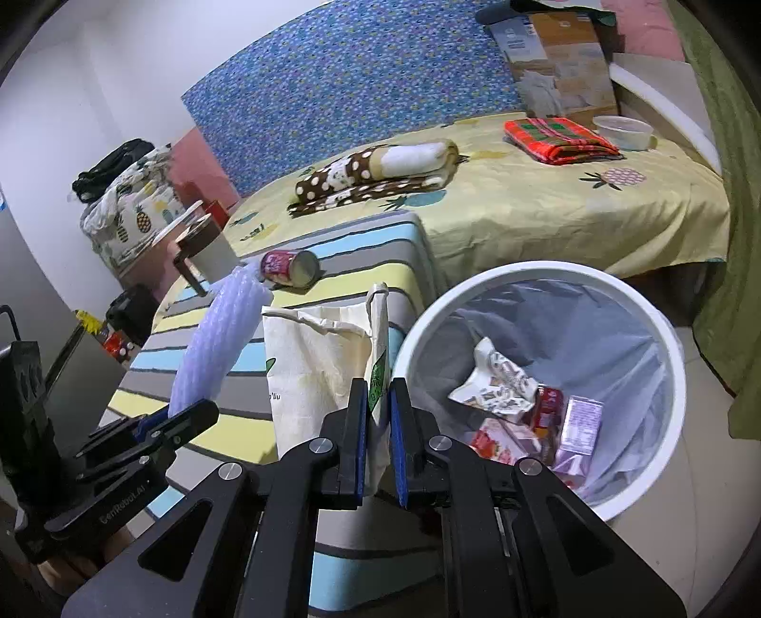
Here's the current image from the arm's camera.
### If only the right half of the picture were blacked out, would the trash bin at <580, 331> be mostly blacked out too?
yes

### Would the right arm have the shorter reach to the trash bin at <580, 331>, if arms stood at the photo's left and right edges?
yes

